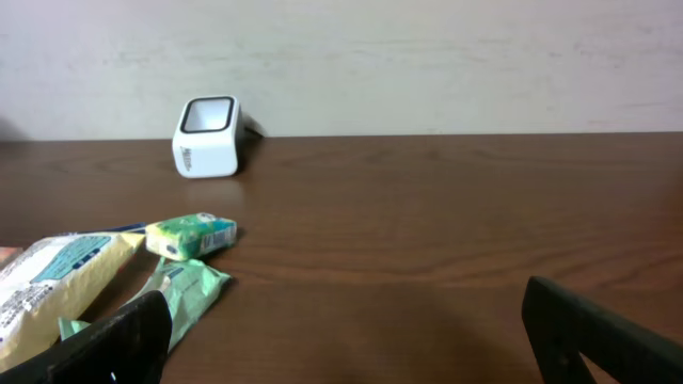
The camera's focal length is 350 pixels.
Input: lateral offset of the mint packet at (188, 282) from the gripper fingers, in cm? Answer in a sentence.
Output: Laterally, the mint packet at (188, 282) lies away from the gripper tips by 12.6 centimeters to the left.
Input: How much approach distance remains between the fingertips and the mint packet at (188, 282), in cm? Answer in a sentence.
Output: Looking down the gripper's axis, the fingertips are behind the mint packet at (188, 282) by 15.6 centimeters.
